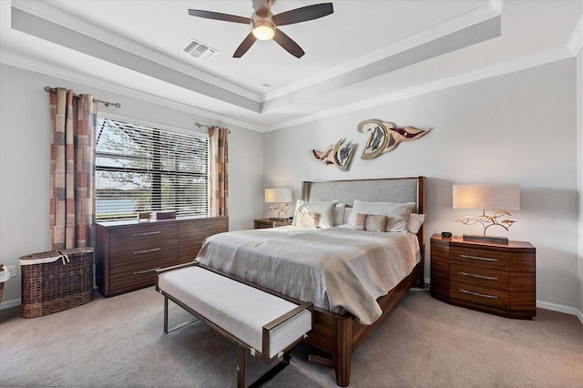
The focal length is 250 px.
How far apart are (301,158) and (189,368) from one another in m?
3.79

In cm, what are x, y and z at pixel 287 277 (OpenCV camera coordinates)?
(-3, 65, 194)

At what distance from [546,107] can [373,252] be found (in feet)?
8.33

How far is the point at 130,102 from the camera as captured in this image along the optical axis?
3.61 meters

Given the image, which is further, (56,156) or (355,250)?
(56,156)

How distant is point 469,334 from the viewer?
2.16 m

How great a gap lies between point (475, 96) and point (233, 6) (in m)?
2.97

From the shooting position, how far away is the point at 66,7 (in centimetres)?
234

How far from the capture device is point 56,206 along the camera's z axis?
289 centimetres

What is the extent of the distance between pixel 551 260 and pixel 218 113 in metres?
5.04

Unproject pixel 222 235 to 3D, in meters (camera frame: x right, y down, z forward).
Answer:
(-0.78, 0.47, 2.80)

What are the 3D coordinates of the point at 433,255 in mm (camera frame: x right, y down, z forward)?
(1673, 726, 2930)

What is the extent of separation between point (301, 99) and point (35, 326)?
4.07 m

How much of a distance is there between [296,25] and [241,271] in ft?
8.31

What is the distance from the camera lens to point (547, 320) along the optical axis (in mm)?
2410

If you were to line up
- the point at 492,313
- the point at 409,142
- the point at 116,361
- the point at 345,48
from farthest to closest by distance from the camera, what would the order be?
the point at 409,142 → the point at 345,48 → the point at 492,313 → the point at 116,361

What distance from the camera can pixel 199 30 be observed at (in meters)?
2.66

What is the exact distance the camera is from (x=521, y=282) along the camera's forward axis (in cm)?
241

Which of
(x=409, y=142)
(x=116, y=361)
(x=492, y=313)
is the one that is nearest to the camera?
(x=116, y=361)

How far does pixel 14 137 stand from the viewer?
2732mm

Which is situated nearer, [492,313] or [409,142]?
[492,313]

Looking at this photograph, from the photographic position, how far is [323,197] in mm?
4344

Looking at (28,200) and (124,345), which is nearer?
(124,345)
